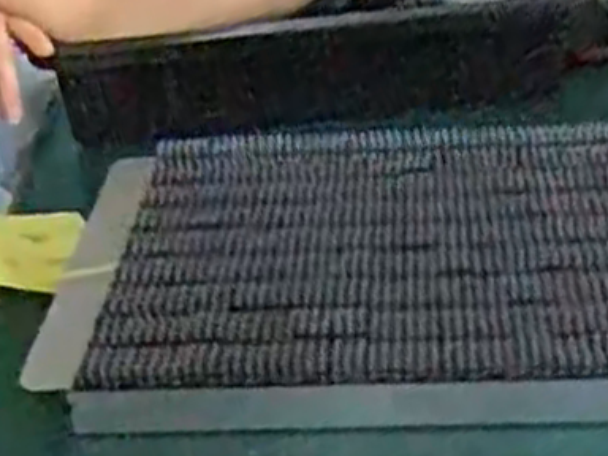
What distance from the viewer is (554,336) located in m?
0.520

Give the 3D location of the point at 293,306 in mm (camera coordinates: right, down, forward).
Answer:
(-5, 37, 555)

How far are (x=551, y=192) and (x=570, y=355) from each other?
0.478 feet

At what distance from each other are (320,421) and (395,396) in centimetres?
3.5

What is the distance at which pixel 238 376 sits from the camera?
0.518 m

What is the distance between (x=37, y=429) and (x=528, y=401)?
219 mm

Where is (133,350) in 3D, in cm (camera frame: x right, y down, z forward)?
(-7.6, 5.5, 52.9)

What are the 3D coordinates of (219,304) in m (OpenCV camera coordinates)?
(-0.040, 0.036, 0.554)

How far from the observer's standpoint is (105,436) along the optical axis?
0.528m

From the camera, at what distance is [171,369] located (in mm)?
520

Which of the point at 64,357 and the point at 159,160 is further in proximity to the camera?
the point at 159,160

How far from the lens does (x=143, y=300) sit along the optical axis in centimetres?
55.9

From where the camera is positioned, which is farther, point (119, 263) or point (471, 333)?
point (119, 263)

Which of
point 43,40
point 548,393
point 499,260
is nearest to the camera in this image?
point 548,393

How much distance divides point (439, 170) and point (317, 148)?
7.5 centimetres

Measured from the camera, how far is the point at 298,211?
2.063ft

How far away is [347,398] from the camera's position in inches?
20.23

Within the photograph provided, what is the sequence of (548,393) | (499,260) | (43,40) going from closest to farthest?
(548,393)
(499,260)
(43,40)

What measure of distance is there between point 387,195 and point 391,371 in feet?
0.488

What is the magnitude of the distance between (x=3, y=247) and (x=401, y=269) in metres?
0.229

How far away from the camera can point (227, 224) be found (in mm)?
619

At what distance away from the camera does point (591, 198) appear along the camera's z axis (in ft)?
2.028

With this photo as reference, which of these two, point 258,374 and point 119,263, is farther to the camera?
point 119,263
